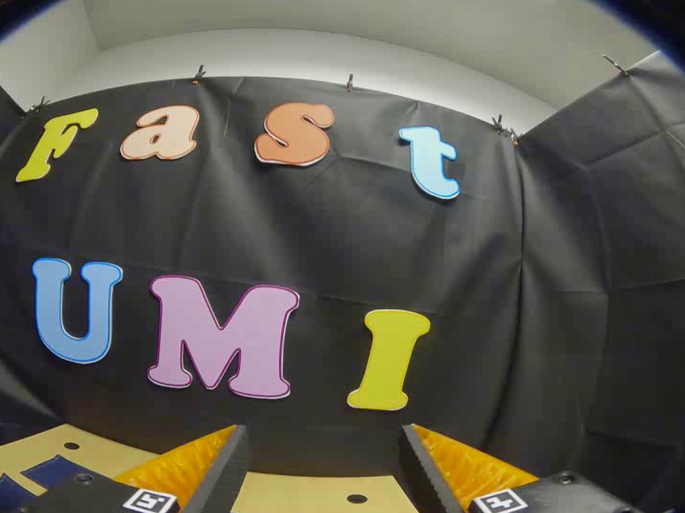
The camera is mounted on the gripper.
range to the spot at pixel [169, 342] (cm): 53.5
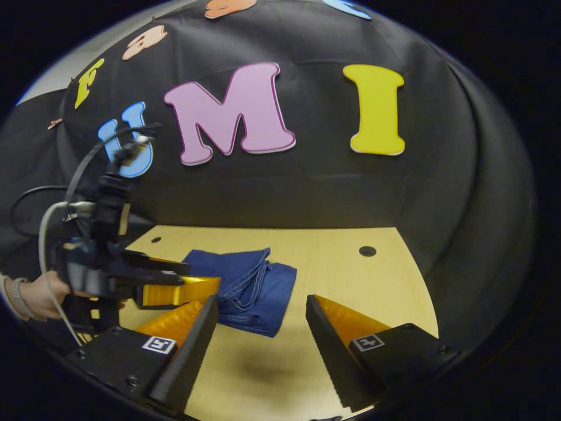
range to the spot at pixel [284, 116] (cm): 43.0
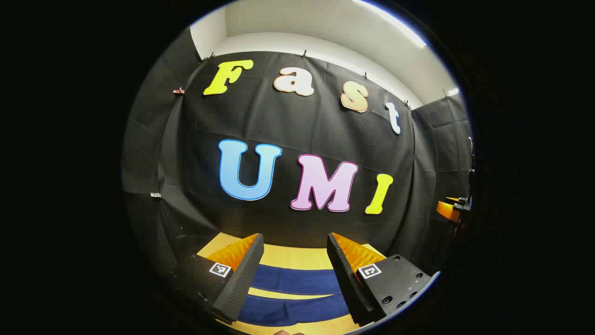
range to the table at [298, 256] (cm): 71.4
